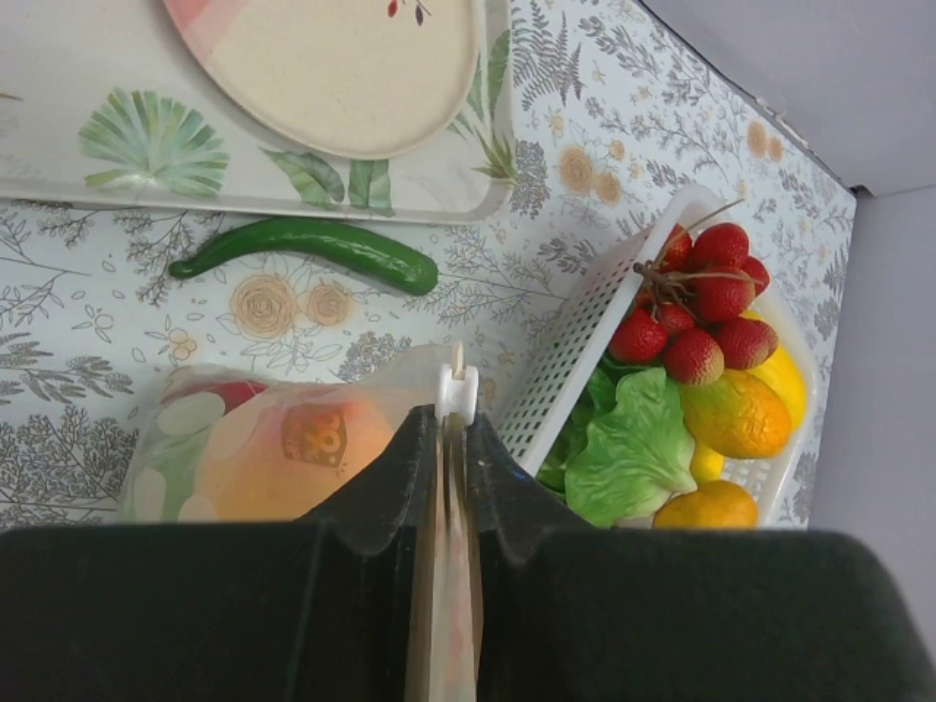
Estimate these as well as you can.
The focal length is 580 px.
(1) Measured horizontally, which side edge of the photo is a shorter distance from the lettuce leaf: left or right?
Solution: right
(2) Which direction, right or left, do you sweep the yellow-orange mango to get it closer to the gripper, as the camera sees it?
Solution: left
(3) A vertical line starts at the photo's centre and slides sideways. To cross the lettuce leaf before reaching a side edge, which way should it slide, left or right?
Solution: right
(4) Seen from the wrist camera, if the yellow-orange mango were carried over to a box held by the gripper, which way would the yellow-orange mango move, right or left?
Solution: left
